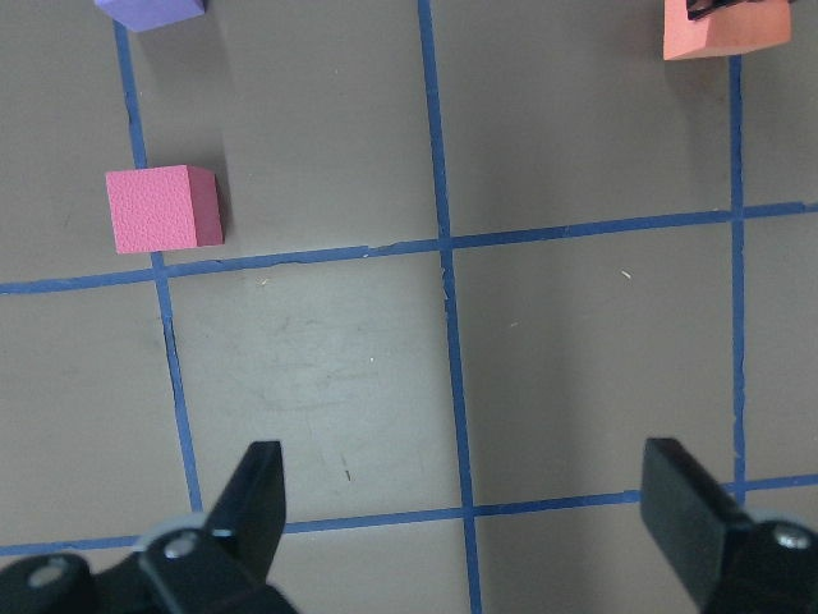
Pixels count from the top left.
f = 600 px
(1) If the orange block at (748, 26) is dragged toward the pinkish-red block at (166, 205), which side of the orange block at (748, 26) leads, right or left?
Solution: left
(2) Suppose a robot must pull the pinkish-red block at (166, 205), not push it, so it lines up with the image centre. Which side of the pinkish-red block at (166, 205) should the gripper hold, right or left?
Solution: right
